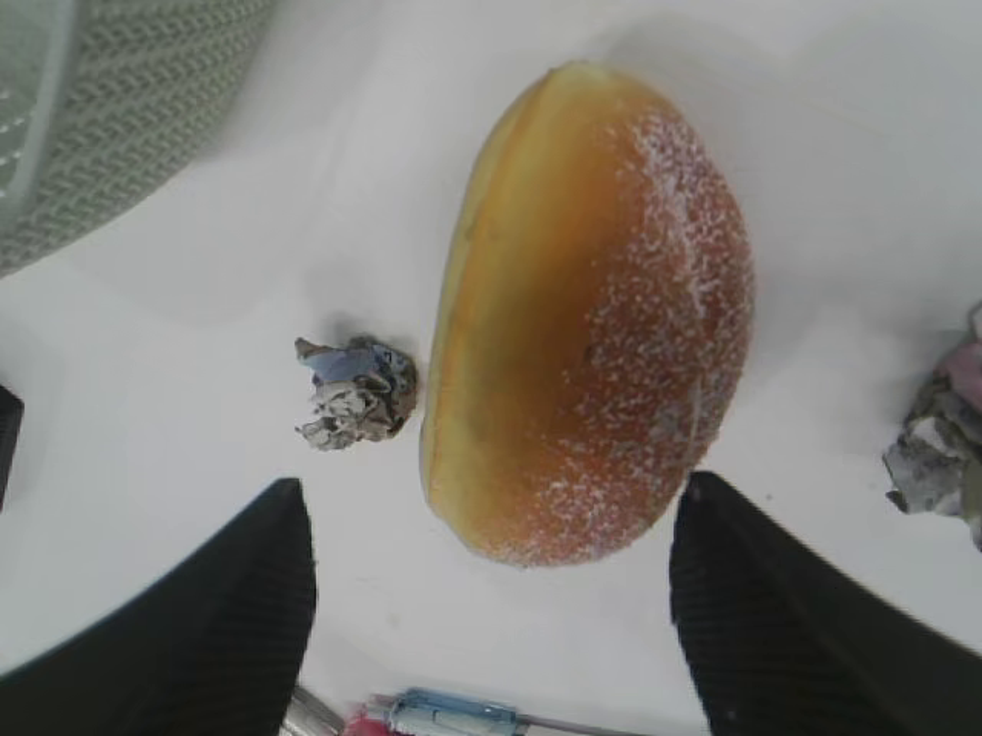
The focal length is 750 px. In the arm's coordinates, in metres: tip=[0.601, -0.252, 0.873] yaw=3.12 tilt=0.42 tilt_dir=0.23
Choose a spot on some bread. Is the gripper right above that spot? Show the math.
Bread: pixel (591, 341)
Spot straight below the gripper: (531, 422)
Error right in the picture ≈ 0.010 m
Error up in the picture ≈ 0.018 m
Picture right, in the arm's axes = (cos(yaw), sin(yaw)) = (cos(3.12), sin(3.12)) = (-1.000, 0.022)
Picture up, in the arm's axes = (-sin(yaw), cos(yaw)) = (-0.022, -1.000)
Move = error right × picture right + error up × picture up = 0.010 × (-1.000, 0.022) + 0.018 × (-0.022, -1.000) = (-0.010, -0.018) m
Goal = tip + move = (0.601, -0.252) + (-0.010, -0.018) = (0.591, -0.270) m
Distance to move = √((-0.010)² + (-0.018)²) = 0.021 m
Lined up (within 0.02 m)? 0.021 ≥ 0.02, so no
